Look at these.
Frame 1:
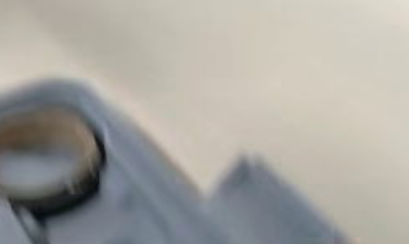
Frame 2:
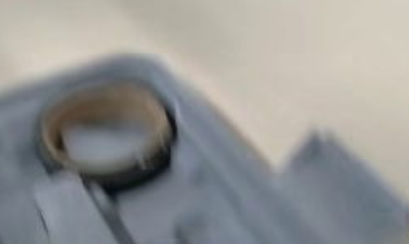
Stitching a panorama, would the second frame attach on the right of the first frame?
no
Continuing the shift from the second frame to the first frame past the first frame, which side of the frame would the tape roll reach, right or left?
left
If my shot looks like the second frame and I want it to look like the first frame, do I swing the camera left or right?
right
